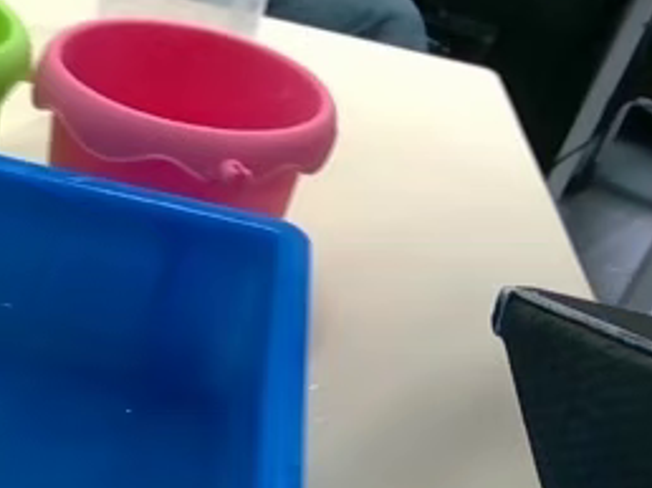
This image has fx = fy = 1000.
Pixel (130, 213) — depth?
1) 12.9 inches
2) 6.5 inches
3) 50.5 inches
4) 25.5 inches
1
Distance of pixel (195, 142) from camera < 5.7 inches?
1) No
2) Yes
1
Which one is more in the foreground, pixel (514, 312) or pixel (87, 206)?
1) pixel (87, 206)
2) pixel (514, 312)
2
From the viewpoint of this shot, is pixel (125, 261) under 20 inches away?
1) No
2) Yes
2
